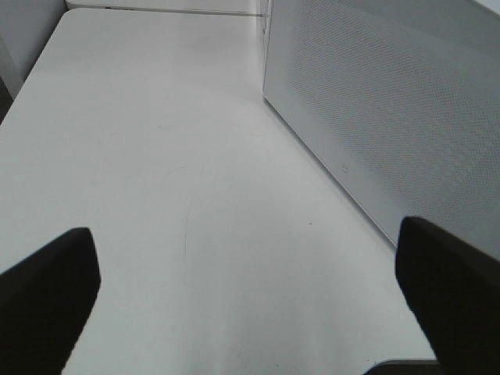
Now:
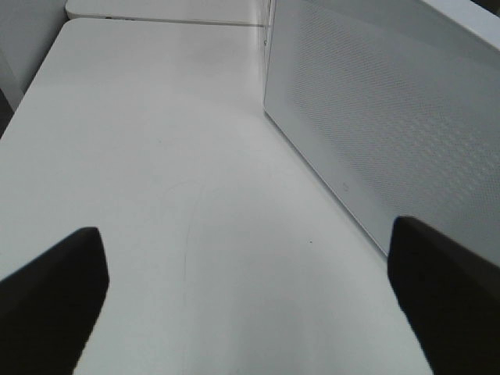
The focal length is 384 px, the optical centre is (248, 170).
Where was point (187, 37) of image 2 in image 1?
[186, 26]
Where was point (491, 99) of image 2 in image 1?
[491, 81]
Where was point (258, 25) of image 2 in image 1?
[257, 15]
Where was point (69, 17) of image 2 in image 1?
[69, 7]
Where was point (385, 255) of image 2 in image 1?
[388, 238]
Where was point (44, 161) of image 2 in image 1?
[46, 148]
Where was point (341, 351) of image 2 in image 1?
[341, 331]
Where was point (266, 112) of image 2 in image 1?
[265, 98]
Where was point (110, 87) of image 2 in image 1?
[111, 76]
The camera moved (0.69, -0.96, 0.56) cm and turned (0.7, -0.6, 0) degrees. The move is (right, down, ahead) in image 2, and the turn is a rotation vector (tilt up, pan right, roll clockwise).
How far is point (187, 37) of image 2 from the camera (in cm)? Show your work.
In image 1: (186, 26)
Lens distortion: small
Without the rotation = (186, 26) rotated by (-0.7, 0.6, 0) degrees = (190, 32)
Parallax in y = 32 - 37 = -5 px, too small to triangulate
Estimated depth: about 66.4 cm
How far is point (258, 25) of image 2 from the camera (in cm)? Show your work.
In image 1: (257, 15)
Lens distortion: small
Without the rotation = (257, 15) rotated by (-0.7, 0.6, 0) degrees = (261, 20)
Parallax in y = 20 - 25 = -5 px, too small to triangulate
Estimated depth: about 69.6 cm
